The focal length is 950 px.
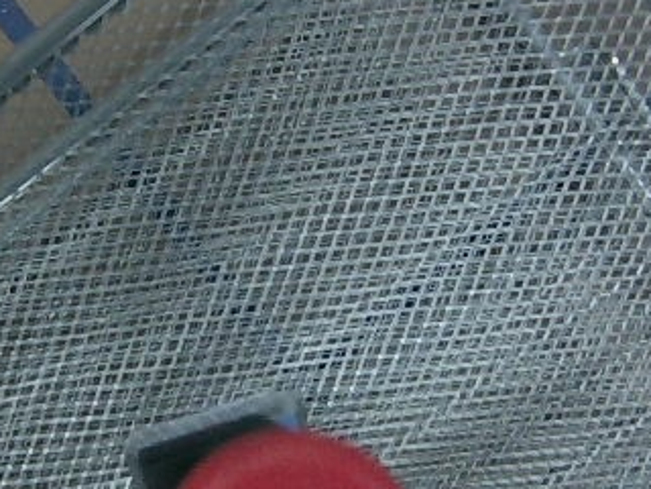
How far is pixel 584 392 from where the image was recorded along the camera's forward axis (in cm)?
31.8

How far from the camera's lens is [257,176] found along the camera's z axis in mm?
317

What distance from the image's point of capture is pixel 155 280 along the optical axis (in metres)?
0.32

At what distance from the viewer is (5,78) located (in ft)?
0.59

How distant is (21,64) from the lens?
7.10 inches

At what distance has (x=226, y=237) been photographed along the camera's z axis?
31.5 centimetres

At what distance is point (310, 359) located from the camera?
0.31 m

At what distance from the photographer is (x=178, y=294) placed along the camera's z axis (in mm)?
313

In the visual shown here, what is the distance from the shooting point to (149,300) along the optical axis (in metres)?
0.31
